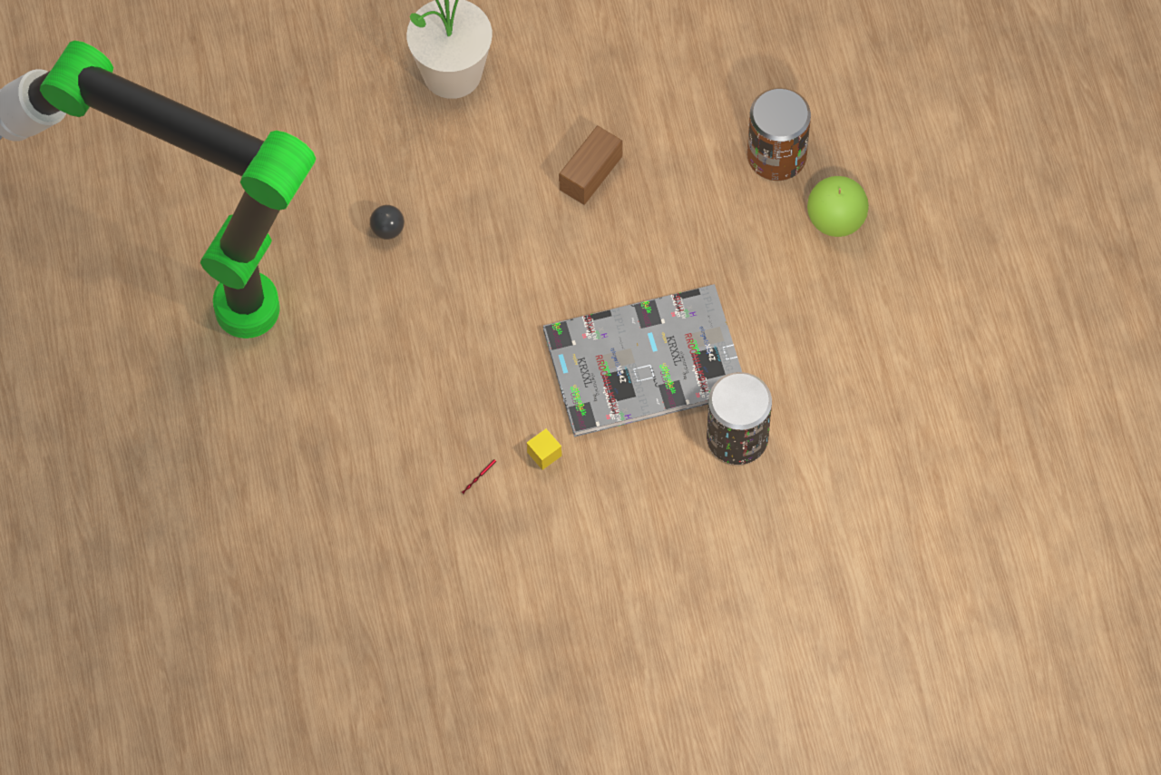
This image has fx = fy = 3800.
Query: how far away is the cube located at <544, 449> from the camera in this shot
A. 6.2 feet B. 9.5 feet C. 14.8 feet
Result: C
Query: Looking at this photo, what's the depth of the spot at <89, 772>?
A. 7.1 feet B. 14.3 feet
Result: B
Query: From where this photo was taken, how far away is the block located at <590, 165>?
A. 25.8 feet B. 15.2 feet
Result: B
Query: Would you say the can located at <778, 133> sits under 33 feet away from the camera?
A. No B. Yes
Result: B
